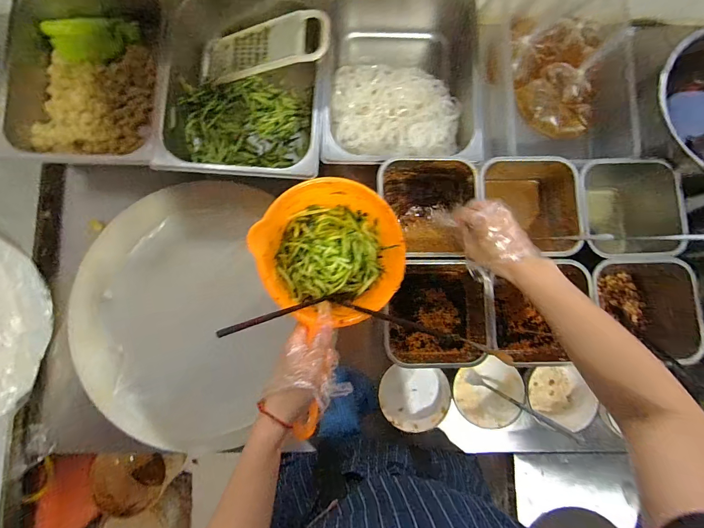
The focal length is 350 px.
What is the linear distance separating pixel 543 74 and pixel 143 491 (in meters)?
1.529

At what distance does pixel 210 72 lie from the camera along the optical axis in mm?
661

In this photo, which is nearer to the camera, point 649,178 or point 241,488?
point 241,488

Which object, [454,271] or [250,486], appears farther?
[454,271]

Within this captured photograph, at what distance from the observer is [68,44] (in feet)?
2.045

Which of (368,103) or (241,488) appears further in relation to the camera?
(368,103)

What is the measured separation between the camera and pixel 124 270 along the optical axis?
0.618m

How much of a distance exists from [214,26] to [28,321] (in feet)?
2.011

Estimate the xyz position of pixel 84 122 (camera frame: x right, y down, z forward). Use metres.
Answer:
(-0.488, -0.258, 0.641)

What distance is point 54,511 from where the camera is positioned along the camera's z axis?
873mm

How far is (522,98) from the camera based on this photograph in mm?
660

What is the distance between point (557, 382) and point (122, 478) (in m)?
1.209

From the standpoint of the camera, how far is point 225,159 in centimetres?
63.9

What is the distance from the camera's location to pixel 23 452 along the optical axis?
588 millimetres

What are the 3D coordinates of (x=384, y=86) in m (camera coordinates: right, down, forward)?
(0.057, -0.307, 0.605)

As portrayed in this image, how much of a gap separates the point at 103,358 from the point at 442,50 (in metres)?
0.830

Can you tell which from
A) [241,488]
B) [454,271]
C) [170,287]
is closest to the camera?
[241,488]

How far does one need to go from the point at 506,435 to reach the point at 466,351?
0.292 metres

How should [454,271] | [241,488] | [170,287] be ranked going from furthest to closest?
[170,287]
[454,271]
[241,488]

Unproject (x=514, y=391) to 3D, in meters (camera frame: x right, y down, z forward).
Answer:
(0.268, 0.211, 0.580)

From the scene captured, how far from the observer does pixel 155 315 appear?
2.051ft

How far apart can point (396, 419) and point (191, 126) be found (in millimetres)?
625

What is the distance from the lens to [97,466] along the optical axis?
973 mm
